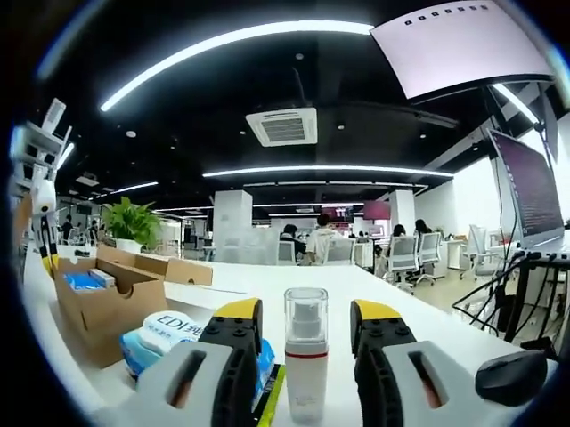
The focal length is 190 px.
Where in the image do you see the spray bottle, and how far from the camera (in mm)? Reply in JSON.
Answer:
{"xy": [305, 355], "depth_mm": 88}

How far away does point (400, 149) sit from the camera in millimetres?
3410

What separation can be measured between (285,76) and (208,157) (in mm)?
2433

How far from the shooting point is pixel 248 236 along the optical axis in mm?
1260

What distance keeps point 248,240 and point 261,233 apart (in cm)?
10.7

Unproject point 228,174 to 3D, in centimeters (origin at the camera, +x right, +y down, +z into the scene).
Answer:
(-180.4, -105.8, 440.8)

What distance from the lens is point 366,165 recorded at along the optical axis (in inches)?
164.65

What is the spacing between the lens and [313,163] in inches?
160.82

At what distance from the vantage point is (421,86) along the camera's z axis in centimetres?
33.8

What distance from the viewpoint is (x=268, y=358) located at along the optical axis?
14.4cm

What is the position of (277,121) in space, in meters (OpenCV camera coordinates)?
(-0.317, -1.331, 2.369)

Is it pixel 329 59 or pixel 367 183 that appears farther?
pixel 367 183

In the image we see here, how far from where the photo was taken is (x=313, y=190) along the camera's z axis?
5.10m

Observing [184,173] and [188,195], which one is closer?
[184,173]

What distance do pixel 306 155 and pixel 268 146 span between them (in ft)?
3.18

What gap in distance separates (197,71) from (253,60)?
723mm

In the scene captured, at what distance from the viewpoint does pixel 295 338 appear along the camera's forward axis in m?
0.09

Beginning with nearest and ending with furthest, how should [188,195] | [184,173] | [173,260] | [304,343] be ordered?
[304,343]
[173,260]
[184,173]
[188,195]
